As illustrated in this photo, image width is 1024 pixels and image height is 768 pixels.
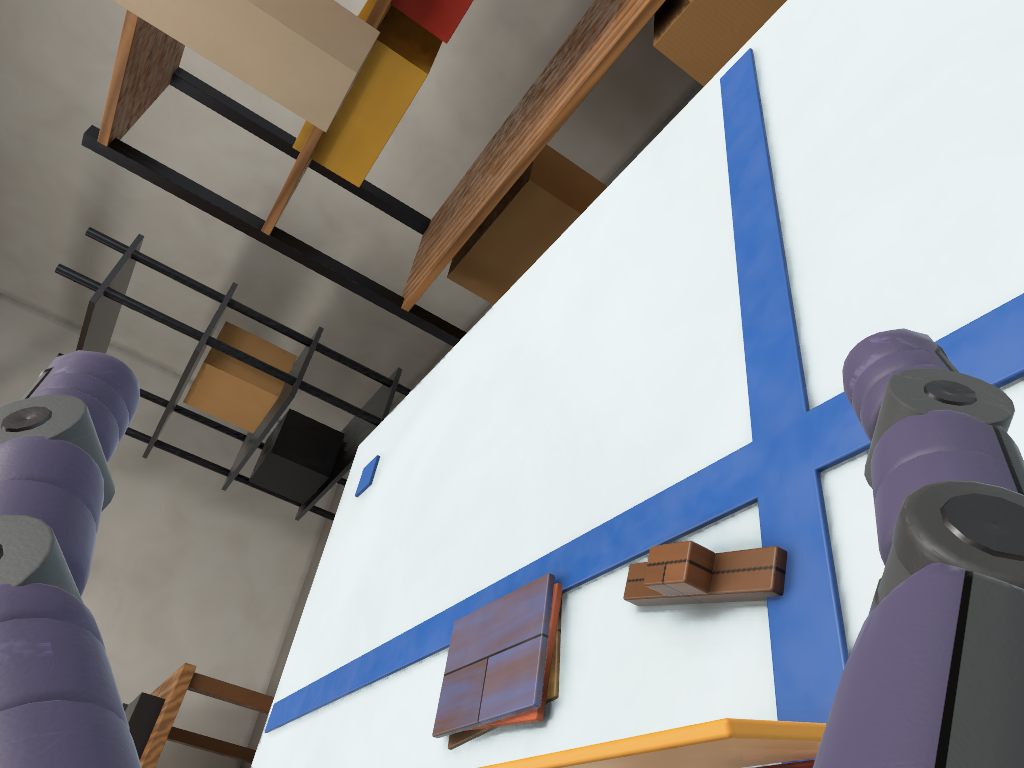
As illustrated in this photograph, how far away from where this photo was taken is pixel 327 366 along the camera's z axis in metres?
4.932

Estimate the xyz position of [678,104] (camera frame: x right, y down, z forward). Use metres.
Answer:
(0.729, -1.225, 3.193)

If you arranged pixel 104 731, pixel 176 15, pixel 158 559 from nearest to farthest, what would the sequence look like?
1. pixel 104 731
2. pixel 176 15
3. pixel 158 559

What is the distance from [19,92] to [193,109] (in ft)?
2.953

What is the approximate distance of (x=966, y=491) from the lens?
0.089 m

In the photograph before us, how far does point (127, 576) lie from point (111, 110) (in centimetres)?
326.8

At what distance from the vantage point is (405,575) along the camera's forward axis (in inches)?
41.48

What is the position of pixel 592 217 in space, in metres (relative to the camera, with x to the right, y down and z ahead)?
(0.119, -0.246, 1.075)

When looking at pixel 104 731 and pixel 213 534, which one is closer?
pixel 104 731

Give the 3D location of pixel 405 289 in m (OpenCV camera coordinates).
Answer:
(-0.384, -0.341, 2.627)

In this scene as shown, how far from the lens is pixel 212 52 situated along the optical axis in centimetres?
158.4

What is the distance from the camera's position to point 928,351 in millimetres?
126

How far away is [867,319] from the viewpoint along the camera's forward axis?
0.512 meters

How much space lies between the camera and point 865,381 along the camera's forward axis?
0.126m

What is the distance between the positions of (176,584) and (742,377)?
473.7 centimetres

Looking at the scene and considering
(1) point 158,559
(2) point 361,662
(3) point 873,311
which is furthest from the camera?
(1) point 158,559

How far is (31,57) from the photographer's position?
3.458 metres

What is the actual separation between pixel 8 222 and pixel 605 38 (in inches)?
159.72

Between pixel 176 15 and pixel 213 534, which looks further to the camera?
pixel 213 534

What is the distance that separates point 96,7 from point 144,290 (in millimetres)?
1814

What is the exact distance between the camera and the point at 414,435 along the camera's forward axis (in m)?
1.347

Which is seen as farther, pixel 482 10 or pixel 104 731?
pixel 482 10

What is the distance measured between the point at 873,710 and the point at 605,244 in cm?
95.0
